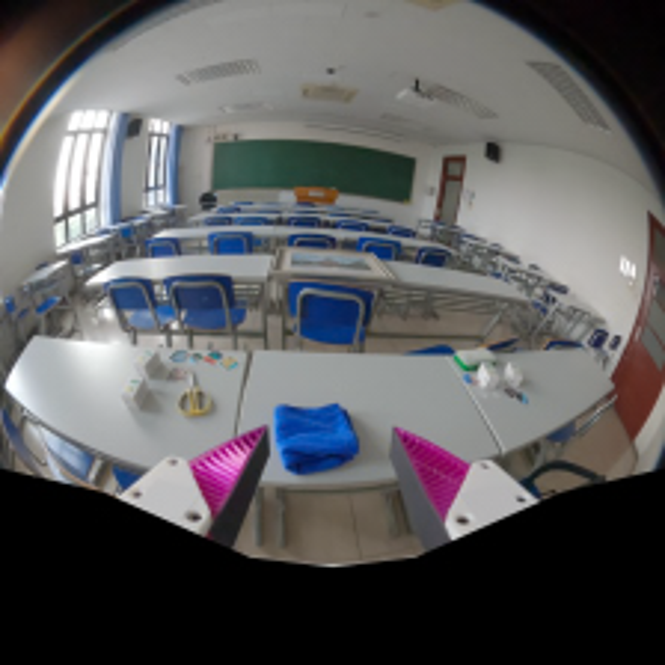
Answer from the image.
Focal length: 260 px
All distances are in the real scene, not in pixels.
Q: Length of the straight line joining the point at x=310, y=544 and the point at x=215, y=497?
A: about 45.2 in
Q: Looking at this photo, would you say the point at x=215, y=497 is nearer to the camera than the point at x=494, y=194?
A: yep
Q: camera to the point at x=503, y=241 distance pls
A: about 161.3 in
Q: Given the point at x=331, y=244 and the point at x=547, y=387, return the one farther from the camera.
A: the point at x=331, y=244
